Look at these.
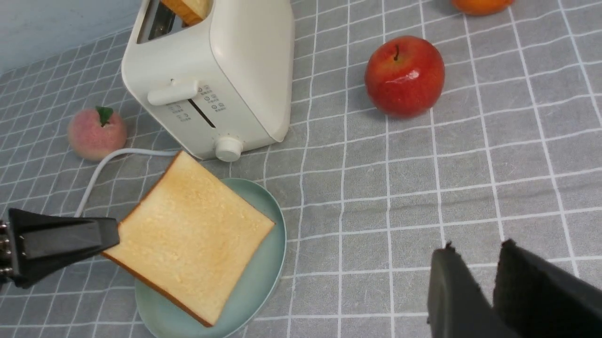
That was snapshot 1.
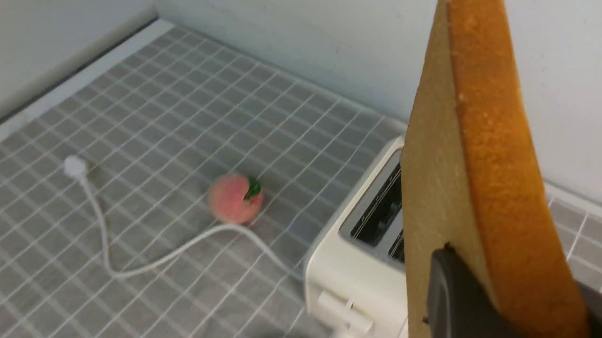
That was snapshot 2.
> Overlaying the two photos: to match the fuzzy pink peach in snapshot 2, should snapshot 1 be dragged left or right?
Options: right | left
right
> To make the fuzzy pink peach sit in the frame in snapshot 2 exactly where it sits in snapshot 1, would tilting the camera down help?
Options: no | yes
yes
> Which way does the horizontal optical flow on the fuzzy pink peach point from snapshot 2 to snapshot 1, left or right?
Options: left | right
left
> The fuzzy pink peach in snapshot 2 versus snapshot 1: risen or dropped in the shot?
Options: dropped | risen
dropped
